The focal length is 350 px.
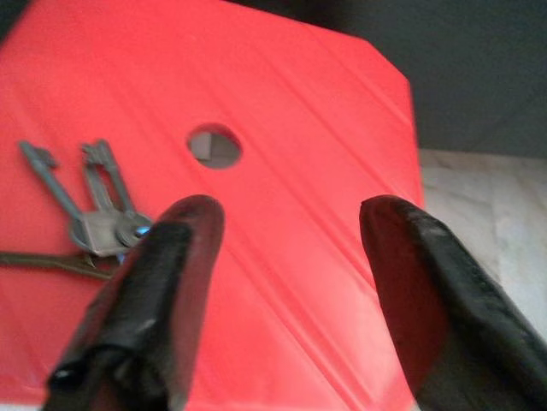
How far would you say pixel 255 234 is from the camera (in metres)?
0.176

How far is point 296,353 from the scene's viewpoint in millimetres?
154

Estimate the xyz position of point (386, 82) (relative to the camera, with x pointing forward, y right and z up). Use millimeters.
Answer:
(254, 83, 87)

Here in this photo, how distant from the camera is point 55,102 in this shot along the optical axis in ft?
0.608

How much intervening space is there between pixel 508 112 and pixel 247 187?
41.2cm

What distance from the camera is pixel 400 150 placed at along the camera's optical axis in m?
0.227

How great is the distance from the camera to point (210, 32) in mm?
235

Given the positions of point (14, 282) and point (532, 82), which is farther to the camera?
point (532, 82)

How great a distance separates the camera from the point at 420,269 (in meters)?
0.065

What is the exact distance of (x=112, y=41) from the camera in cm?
21.4

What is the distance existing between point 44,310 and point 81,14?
0.185 meters

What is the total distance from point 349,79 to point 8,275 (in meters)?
0.227

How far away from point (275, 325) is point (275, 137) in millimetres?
108

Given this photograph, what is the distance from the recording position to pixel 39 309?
13.8cm

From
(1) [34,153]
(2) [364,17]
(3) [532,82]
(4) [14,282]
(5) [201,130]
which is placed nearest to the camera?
(4) [14,282]

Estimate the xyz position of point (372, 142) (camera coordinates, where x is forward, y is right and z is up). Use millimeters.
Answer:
(224, 64, 38)

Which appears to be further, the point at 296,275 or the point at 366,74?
the point at 366,74
